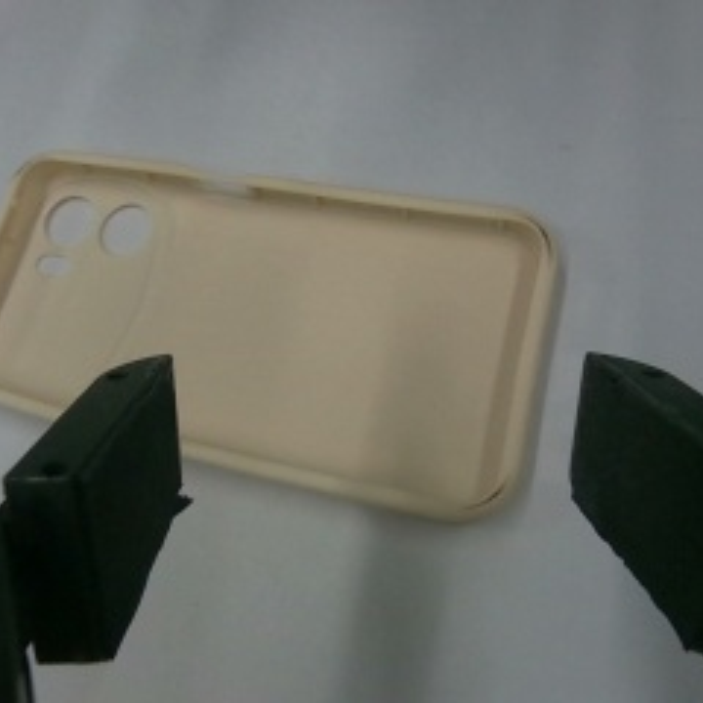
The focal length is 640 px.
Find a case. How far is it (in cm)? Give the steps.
Position in the image: (344, 306)
Edge pixels: (220, 463), (280, 182)
Size in pixels = √((280 − 220)² + (463 − 182)²) = 287 px
True size ≈ 8.6 cm
Depth = focal length × true size / size in pixels = 640 × 8.6 / 287 = 19.2 cm
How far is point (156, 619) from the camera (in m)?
0.166
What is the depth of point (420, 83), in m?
0.200
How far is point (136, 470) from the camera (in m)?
0.080
